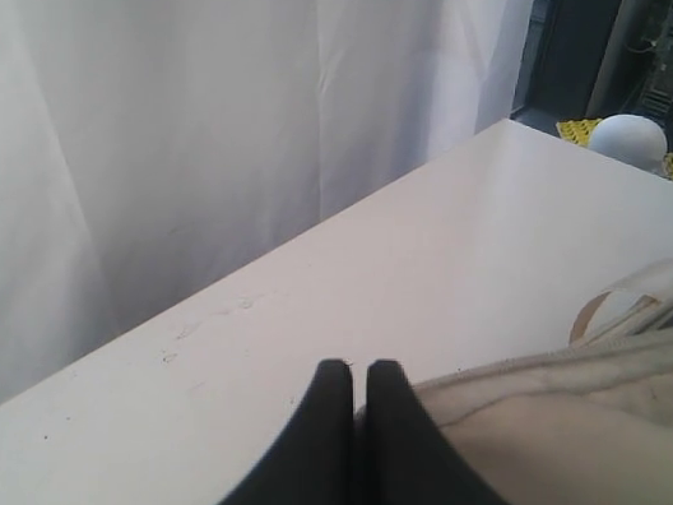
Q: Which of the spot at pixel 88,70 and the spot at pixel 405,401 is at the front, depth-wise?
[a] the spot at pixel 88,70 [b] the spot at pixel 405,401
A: [b] the spot at pixel 405,401
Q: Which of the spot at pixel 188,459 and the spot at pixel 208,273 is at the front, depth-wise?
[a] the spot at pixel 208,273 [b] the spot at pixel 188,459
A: [b] the spot at pixel 188,459
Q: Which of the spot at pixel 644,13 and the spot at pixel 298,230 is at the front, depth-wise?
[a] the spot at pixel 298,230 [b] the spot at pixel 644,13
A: [a] the spot at pixel 298,230
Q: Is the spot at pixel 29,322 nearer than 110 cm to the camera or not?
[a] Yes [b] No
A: [a] Yes
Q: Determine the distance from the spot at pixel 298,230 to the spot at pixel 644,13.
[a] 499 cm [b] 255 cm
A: [b] 255 cm
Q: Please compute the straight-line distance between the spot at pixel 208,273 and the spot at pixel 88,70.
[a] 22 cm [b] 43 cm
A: [a] 22 cm
